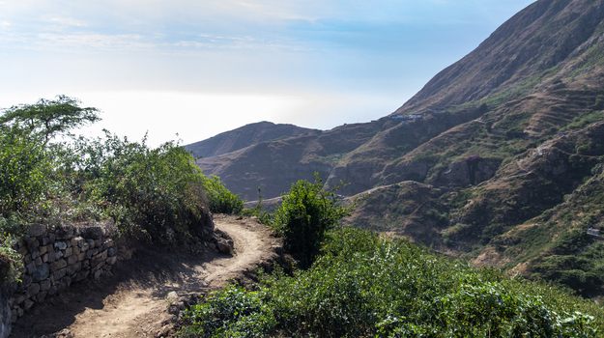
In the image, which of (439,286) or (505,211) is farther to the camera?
(505,211)

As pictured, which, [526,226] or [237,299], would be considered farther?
[526,226]

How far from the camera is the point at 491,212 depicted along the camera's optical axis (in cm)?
5791

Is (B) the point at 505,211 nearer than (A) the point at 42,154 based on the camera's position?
No

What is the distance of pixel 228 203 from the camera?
1662 cm

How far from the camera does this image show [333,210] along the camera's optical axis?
1195cm

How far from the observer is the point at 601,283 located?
3064cm

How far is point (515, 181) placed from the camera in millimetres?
60125

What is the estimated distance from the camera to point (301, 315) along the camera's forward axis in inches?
222

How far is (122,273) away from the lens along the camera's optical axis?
275 inches

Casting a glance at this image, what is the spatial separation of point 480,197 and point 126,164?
216 feet

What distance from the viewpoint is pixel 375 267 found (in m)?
6.59

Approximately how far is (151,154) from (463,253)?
55635mm

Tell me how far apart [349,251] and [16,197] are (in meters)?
7.16

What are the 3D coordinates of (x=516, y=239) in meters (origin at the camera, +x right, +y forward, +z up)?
(31.52, 48.31, -10.44)

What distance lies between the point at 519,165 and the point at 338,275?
71335 millimetres

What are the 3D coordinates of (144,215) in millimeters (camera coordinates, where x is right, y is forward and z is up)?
(-4027, 8406, -1198)

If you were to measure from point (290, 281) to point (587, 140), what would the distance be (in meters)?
75.2

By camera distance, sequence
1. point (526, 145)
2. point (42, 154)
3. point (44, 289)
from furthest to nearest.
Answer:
point (526, 145)
point (42, 154)
point (44, 289)

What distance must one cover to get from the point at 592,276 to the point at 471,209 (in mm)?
29868

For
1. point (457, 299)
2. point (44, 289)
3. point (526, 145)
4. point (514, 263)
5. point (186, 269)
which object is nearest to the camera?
point (457, 299)

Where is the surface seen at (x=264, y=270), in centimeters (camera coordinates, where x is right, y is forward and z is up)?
(-103, 901, -279)

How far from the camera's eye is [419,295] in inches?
202
